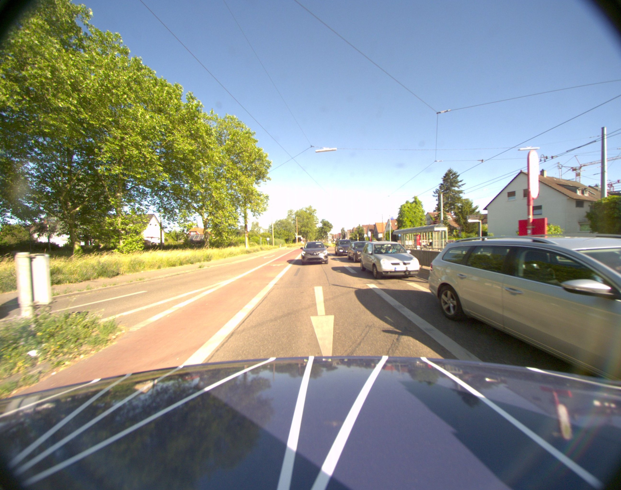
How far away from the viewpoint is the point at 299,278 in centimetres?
995

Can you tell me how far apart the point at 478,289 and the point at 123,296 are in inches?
419

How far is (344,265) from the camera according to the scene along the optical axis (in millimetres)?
14701

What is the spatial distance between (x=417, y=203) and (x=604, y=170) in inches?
1624

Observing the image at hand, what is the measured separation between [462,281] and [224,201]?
82.0 ft

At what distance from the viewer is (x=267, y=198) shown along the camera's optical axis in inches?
1254

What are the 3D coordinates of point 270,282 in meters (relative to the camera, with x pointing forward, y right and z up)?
(9.41, -1.77, -1.50)

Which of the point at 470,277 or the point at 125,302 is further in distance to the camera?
the point at 125,302

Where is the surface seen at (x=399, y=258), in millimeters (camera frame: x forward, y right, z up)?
(8517, 3440, -429)

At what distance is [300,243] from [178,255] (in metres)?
55.9

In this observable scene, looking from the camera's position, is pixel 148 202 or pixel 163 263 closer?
pixel 163 263

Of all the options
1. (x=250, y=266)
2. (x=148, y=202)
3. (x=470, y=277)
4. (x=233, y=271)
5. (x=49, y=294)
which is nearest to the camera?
(x=470, y=277)

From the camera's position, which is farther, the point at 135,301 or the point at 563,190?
the point at 563,190

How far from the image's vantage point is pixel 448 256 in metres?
4.32

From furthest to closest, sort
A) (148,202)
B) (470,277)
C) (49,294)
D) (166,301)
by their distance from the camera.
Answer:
(148,202) → (49,294) → (166,301) → (470,277)

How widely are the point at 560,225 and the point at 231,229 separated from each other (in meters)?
44.0

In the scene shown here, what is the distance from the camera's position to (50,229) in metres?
37.7

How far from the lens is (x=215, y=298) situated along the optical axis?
6.97 metres

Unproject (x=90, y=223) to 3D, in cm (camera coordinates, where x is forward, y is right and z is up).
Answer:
(2616, -2656, 292)

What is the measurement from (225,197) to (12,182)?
17.6 metres

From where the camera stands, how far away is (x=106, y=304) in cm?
691

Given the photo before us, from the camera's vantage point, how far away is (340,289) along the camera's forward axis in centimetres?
779

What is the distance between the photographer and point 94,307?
6.53 metres
